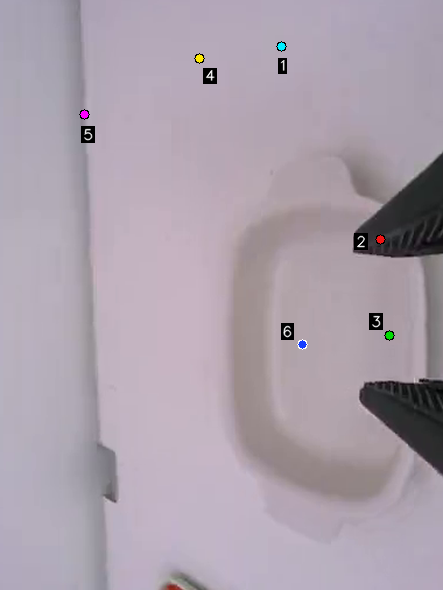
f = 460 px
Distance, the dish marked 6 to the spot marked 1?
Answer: 0.219 m.
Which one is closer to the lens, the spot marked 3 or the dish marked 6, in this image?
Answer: The spot marked 3.
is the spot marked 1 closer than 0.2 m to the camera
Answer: No.
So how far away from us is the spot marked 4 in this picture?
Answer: 0.402 m.
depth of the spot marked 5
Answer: 0.539 m.
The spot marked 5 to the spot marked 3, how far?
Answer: 0.434 m.
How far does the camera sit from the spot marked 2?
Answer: 0.087 m.
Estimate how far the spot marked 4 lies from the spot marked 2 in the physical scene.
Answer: 0.372 m.
